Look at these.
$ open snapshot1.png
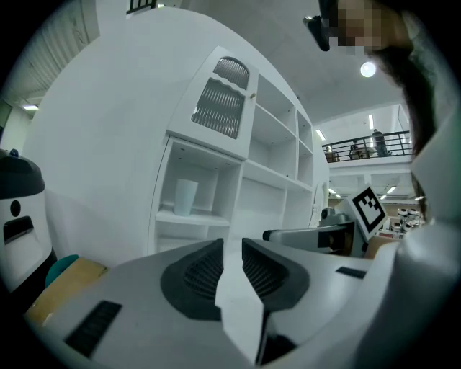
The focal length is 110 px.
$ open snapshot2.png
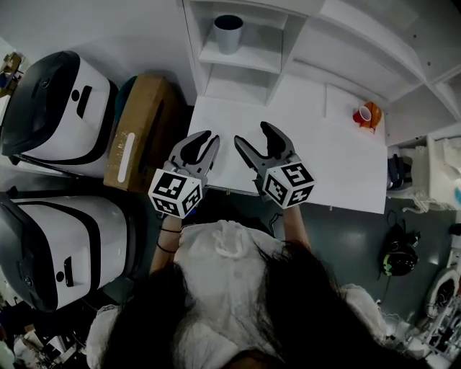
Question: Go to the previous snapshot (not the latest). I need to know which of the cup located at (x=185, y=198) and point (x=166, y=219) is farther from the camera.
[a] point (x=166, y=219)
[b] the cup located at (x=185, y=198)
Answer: b

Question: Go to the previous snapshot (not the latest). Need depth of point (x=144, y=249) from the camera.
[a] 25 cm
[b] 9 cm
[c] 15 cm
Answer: a

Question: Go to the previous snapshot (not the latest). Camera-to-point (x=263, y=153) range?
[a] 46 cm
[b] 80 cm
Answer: b

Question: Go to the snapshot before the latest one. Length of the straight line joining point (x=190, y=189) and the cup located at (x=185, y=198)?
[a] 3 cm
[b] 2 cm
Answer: a

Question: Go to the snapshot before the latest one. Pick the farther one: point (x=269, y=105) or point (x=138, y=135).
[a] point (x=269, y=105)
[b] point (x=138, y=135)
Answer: a

